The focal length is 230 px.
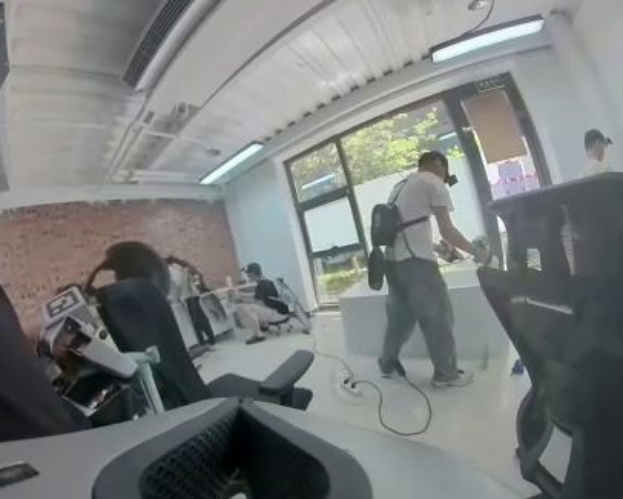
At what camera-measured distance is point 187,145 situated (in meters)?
3.63

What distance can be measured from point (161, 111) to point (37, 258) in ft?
9.75

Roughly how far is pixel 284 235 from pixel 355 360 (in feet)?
10.00

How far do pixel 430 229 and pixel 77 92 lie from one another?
3749 millimetres

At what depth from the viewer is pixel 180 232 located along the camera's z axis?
14.429 feet

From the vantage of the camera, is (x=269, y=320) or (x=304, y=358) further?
(x=269, y=320)

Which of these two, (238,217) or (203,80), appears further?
(238,217)

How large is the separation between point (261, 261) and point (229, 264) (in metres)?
0.85

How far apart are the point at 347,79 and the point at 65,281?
18.317 ft

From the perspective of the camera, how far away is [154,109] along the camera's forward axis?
80.30 inches

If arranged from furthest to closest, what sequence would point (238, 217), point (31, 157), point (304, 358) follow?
point (238, 217) > point (31, 157) > point (304, 358)

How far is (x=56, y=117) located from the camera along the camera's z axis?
153.3 centimetres

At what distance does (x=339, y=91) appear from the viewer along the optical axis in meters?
3.77

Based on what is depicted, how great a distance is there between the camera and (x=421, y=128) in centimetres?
401.6

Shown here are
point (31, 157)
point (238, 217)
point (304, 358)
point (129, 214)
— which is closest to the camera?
point (304, 358)

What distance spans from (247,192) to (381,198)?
2.91 metres

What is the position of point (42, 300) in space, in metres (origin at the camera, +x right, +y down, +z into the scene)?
(-3.887, 0.660, 1.852)

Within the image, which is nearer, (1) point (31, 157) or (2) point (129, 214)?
(1) point (31, 157)

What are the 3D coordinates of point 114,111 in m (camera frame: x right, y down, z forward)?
(-2.376, -1.959, 2.105)

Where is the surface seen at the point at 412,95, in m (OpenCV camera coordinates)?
(1.842, -2.581, 3.767)

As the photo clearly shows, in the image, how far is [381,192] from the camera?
4.45 m

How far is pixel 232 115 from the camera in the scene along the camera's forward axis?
3444 millimetres

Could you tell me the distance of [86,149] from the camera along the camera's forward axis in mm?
2348
